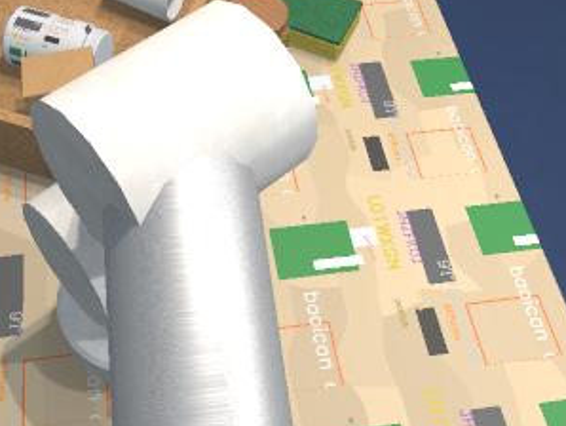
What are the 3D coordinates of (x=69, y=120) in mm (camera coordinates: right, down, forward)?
(-97, -41, 363)

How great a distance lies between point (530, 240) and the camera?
0.775 m

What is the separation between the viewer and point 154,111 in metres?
0.371

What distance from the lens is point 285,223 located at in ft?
2.503

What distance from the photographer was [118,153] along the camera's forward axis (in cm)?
36.1

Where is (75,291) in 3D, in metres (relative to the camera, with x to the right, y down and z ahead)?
(-0.147, 0.055, 0.580)

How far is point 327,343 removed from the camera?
0.704m

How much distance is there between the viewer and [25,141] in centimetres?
72.5

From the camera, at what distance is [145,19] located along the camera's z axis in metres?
0.885

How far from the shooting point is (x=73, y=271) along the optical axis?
54.4 centimetres

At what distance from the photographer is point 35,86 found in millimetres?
737
